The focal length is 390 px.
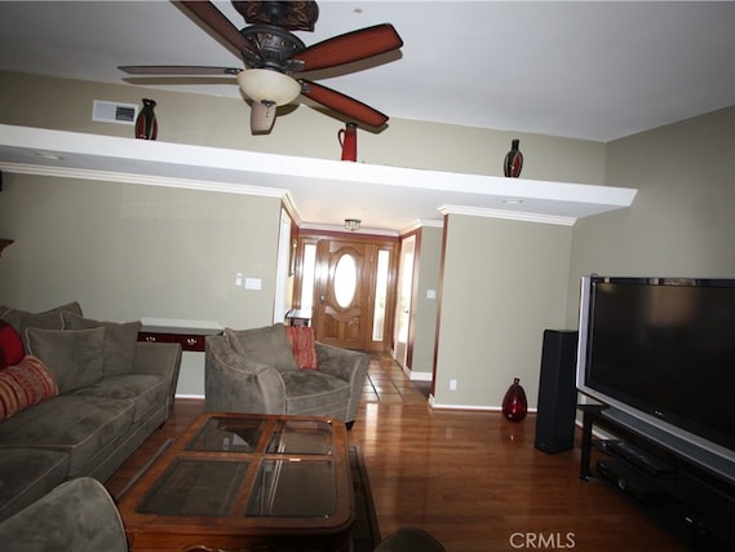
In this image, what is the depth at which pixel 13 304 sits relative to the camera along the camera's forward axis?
12.0 ft

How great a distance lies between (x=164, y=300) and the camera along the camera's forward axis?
3.85 m

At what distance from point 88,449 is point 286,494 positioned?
3.72ft

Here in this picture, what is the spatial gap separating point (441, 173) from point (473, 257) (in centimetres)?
119

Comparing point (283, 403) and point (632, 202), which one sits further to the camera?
point (632, 202)

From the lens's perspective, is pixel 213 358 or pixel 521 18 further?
pixel 213 358

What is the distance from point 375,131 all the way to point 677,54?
7.39ft

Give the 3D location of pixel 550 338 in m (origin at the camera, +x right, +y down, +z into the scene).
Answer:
(1.57, 0.53, 3.36)

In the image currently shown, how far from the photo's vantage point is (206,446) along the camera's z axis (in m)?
2.08

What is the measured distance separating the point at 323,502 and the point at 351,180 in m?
2.48

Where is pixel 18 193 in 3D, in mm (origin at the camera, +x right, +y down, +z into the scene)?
(-3318, -788, 3635)

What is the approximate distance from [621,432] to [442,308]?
2.00 m

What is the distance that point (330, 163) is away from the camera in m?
3.30

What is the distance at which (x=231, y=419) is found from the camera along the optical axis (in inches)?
98.3

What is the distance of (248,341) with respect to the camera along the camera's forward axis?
3322 millimetres

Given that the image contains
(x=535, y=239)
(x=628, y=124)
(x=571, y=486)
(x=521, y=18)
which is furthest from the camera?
(x=535, y=239)

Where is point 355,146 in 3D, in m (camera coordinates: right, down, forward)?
(-0.10, -1.13, 3.39)

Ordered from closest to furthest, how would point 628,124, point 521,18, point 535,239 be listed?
1. point 521,18
2. point 628,124
3. point 535,239

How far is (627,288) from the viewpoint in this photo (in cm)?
275

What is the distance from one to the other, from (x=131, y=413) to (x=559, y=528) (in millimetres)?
2735

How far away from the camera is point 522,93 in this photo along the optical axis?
9.92 feet

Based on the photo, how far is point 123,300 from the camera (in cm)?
381

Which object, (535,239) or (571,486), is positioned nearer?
(571,486)
